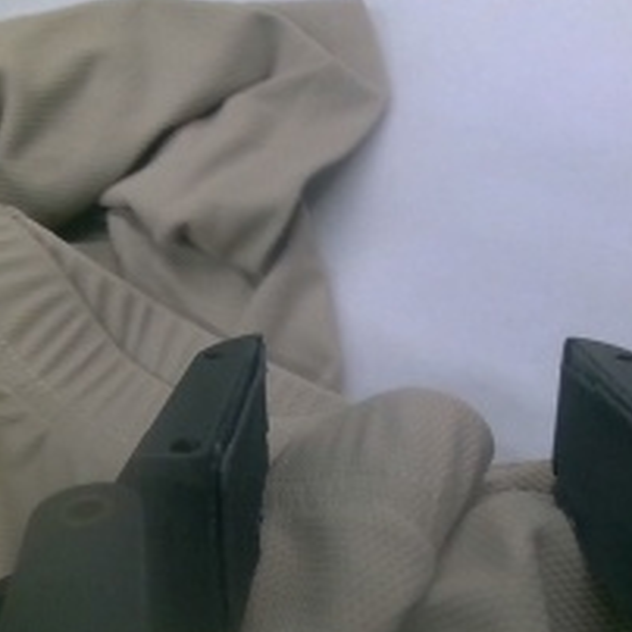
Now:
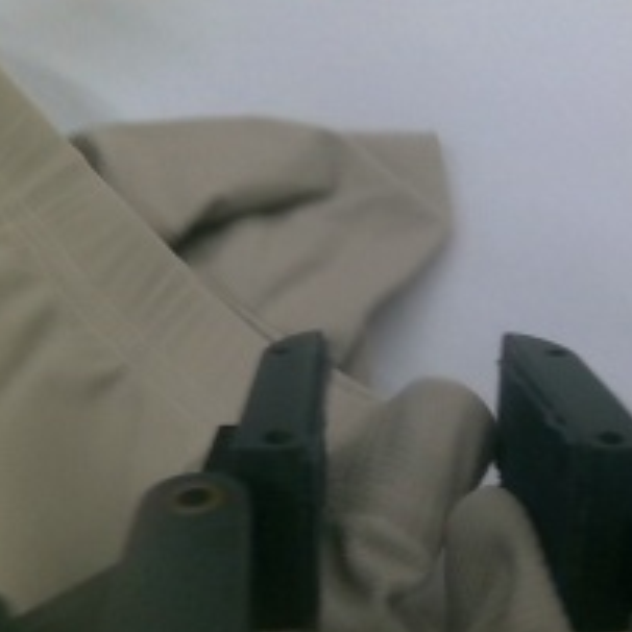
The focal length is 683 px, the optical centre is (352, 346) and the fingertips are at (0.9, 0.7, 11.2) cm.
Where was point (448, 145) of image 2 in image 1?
[378, 8]
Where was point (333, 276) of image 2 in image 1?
[265, 155]
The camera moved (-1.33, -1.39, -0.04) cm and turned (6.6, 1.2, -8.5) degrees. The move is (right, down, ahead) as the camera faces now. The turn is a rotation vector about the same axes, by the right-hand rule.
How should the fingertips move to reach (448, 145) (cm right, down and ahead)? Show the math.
Same point in image 1: (378, 8)
Lens distortion: small
Without the rotation = (378, 8) rotated by (-6.6, -1.2, 8.5) degrees = (404, 107)
Parallax in x = 404 - 448 = -44 px
Pixels from centre = 404 - 352 = 52 px
Depth = (focal length · move right - pixels from centre · move ahead) / parallax = (683 · (-1.33) - 52 · (-0.04)) / (-44) = (-908.39 - (-2.08)) / (-44) = -906.31 / (-44) = 20.6 cm
Right of the camera = (x - centre x) · depth / focal length = (448 - 352) · 20.6 / 683 = 2.9 cm
Down from the camera = (y - centre y) · depth / focal length = (145 - 346) · 20.6 / 683 = -6.1 cm
Offset = (right, down, depth) - fingertips = (2.9, -6.1, 20.6) - (0.9, 0.7, 11.2) = (2.0, -6.8, 9.4) cm
Between the fingers? no
